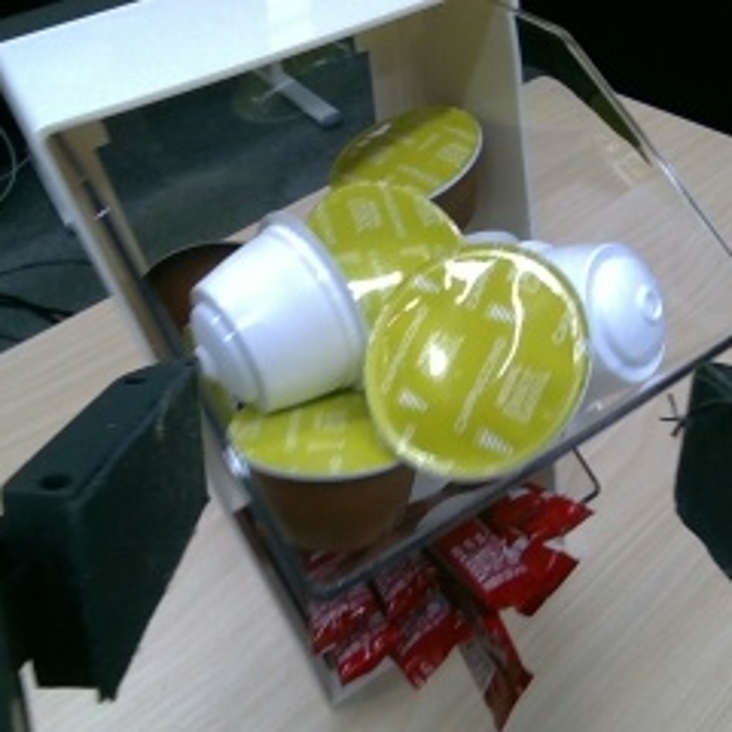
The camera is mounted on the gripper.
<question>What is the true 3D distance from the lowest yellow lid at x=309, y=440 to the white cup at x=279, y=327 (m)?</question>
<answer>roughly 0.027 m</answer>
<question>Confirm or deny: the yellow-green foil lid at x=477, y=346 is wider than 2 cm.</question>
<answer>yes</answer>
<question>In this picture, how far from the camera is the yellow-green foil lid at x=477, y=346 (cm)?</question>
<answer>roughly 14.4 cm</answer>
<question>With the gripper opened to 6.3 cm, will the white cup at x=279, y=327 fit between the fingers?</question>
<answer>yes</answer>
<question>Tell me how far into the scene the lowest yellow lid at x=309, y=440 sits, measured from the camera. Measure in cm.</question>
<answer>roughly 15.4 cm</answer>
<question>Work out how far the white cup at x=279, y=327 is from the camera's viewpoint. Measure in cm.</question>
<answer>roughly 15.1 cm</answer>
